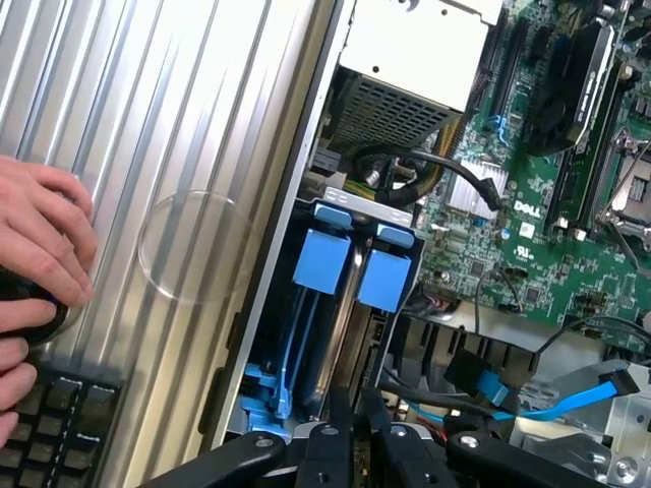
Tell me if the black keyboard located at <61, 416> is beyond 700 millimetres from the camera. No.
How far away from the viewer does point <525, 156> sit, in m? Approximately 0.355 metres.
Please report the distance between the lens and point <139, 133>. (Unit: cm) Approximately 32.8 centimetres.
